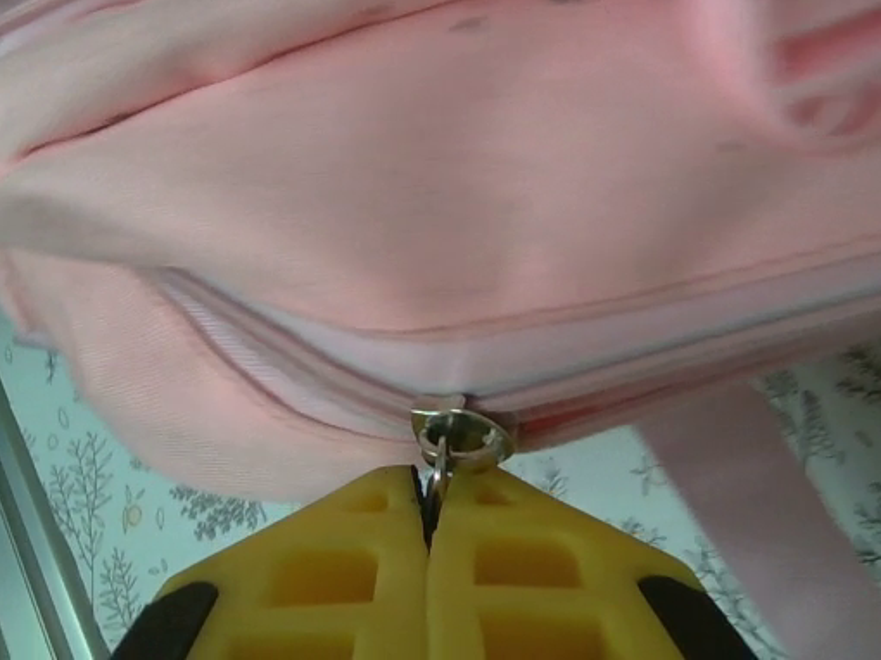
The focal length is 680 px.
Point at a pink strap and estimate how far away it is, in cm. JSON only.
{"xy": [724, 453], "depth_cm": 19.7}
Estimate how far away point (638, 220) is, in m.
0.081
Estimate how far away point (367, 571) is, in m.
0.070
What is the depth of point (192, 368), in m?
0.092
